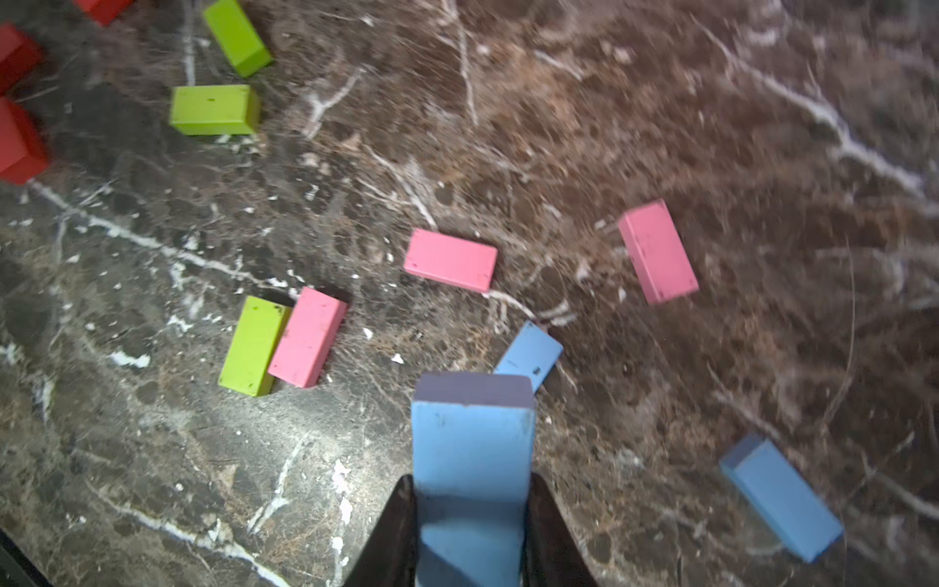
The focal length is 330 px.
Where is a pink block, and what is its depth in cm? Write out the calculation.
Location: (647, 227)
Edges: (640, 207), (674, 297)
Size in the image = sqrt((674 - 640)**2 + (297 - 207)**2) = 96 px
Physical size ~ 6.0 cm
Distance = focal length * physical size / size in the image = 330 * 6.0 / 96 = 20.6 cm
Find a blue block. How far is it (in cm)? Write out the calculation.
Location: (777, 492)
Edges: (760, 514), (802, 479)
Size in the image = sqrt((802 - 760)**2 + (514 - 479)**2) = 55 px
Physical size ~ 3.2 cm
Distance = focal length * physical size / size in the image = 330 * 3.2 / 55 = 19.2 cm
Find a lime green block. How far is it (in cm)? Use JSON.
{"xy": [262, 321], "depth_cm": 22.7}
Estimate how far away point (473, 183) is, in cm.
24.8
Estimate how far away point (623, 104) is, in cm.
24.9
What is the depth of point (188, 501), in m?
0.228
